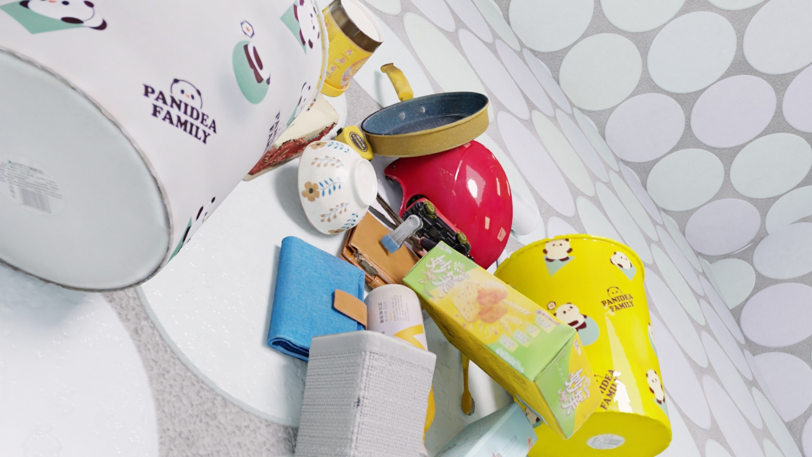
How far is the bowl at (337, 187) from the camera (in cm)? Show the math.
Edges: (334, 140), (334, 234)
True size ≈ 11.2 cm
Size in the image = 234 - 140 = 94 px
Focal length ≈ 580 px
Distance from the camera = focal length × true size / size in the image = 580 × 11.2 / 94 = 69.1 cm
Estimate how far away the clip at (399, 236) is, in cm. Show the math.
Edges: (385, 248), (419, 218)
True size ≈ 5.7 cm
Size in the image = √((419 - 385)² + (248 - 218)²) = 45 px
Distance from the camera = focal length × true size / size in the image = 580 × 5.7 / 45 = 73.5 cm
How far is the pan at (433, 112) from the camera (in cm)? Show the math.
Edges: (360, 125), (488, 124)
True size ≈ 21.1 cm
Size in the image = √((488 - 360)² + (125 - 124)²) = 128 px
Distance from the camera = focal length × true size / size in the image = 580 × 21.1 / 128 = 95.6 cm
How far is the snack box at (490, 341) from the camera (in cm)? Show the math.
Edges: (420, 258), (598, 406)
True size ≈ 26.3 cm
Size in the image = √((598 - 420)² + (406 - 258)²) = 231 px
Distance from the camera = focal length × true size / size in the image = 580 × 26.3 / 231 = 66.0 cm
